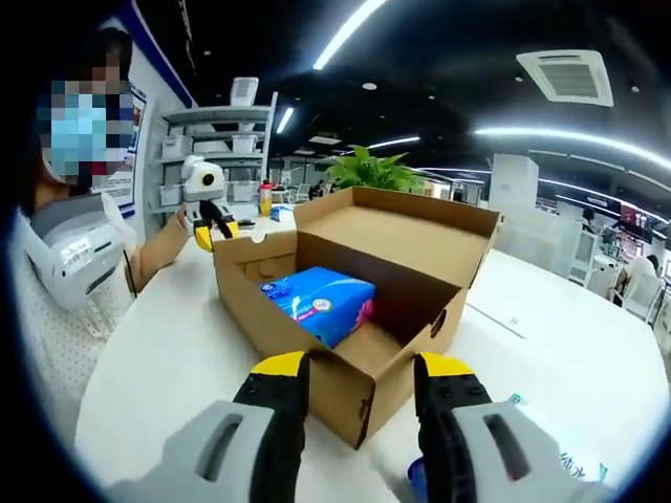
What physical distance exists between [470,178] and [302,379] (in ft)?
19.573

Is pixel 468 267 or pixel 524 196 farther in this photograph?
pixel 524 196

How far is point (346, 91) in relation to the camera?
2908 millimetres

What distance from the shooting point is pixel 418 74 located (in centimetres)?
211.4

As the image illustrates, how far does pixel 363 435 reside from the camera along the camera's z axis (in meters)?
0.105

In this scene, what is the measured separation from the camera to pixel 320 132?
4.738 m

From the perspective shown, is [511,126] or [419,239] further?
[511,126]

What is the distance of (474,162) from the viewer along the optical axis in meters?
4.631

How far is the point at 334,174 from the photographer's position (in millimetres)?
833

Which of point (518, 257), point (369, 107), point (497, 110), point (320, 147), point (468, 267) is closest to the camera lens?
point (468, 267)

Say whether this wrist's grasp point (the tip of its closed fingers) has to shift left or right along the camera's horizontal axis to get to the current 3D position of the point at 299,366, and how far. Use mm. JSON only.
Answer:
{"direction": "left", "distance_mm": 37}

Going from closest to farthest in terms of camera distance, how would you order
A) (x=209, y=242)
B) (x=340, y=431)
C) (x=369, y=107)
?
1. (x=340, y=431)
2. (x=209, y=242)
3. (x=369, y=107)

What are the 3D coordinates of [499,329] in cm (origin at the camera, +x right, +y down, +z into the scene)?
(22.9, 11.7, 27.8)

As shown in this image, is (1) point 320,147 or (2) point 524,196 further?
(1) point 320,147

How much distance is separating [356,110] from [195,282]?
4379mm

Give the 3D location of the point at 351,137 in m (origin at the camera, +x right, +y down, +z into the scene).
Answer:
(-0.053, -2.911, 4.907)

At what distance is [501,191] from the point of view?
4226 mm

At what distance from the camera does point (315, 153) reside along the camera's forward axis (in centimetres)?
515.4

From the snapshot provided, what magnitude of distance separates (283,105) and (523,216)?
14.133ft

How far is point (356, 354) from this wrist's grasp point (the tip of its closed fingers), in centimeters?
10.3

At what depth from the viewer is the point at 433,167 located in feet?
16.492

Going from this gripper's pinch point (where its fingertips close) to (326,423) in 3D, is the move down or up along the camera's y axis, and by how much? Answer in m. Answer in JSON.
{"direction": "down", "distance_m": 0.075}

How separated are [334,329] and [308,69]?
3434 millimetres

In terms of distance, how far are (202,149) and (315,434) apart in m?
4.629

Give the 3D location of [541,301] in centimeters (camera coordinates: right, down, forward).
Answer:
(44.8, 10.9, 37.7)

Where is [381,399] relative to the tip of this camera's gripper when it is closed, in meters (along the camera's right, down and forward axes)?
(0.003, 0.022, -0.028)

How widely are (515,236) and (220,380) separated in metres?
1.221
